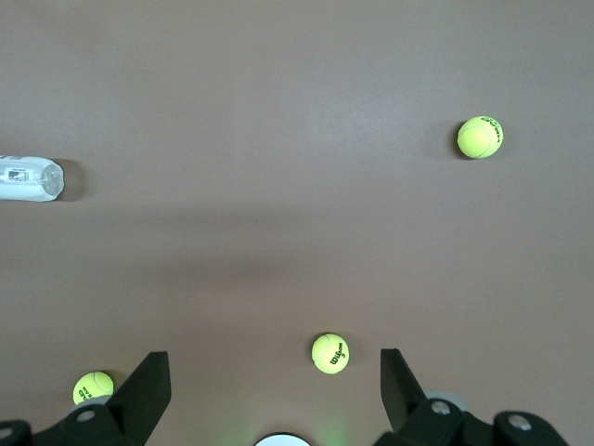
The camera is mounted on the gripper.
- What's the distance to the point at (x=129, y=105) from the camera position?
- It's 625 mm away.
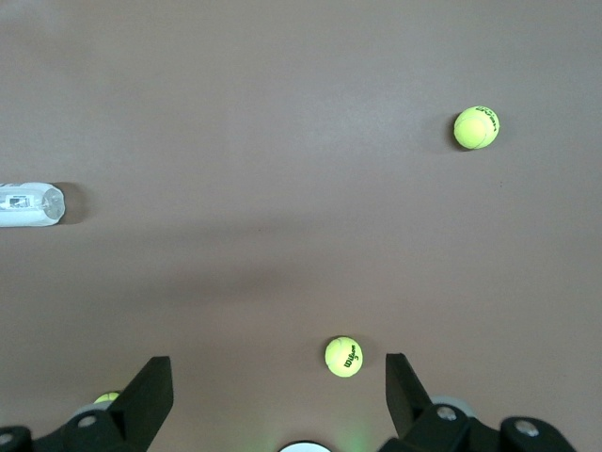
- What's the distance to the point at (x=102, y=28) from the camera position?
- It's 608 mm away.
